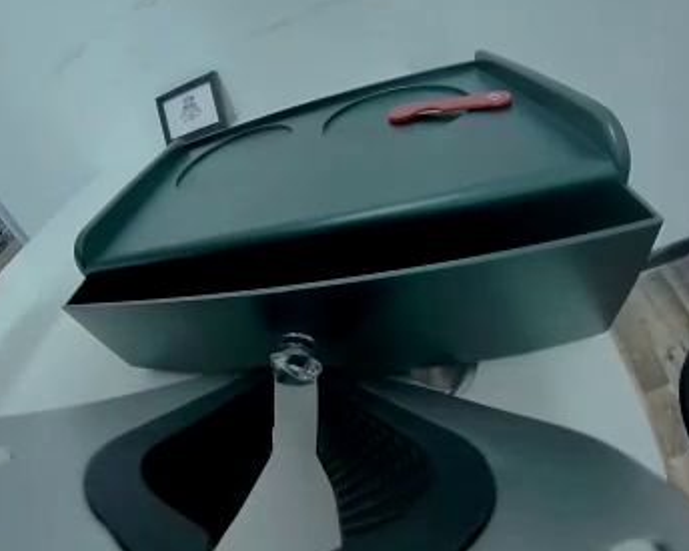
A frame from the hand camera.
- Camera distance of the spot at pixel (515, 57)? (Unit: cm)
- ~42.9cm.
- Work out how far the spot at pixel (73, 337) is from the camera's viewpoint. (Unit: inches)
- ~8.8in.
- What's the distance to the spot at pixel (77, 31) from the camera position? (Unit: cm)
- ~34.5cm.
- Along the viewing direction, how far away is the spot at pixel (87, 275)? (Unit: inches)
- ~5.0in.
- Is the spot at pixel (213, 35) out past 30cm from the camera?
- Yep.
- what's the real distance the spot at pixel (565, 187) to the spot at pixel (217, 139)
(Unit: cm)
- ~22.4cm.
